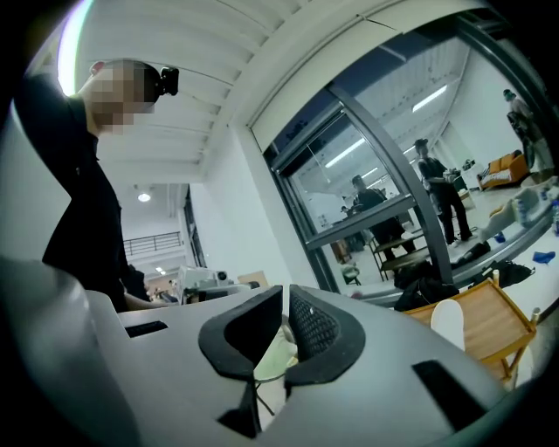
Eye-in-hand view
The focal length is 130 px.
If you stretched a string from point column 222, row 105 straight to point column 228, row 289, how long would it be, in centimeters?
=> Approximately 196 centimetres.
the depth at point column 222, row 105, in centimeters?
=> Approximately 120 centimetres.
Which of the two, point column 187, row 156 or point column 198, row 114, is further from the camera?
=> Point column 187, row 156.
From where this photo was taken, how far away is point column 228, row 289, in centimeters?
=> Approximately 15 centimetres.
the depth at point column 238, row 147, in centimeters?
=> Approximately 116 centimetres.
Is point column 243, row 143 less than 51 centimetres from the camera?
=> No.
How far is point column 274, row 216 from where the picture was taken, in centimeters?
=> Approximately 103 centimetres.
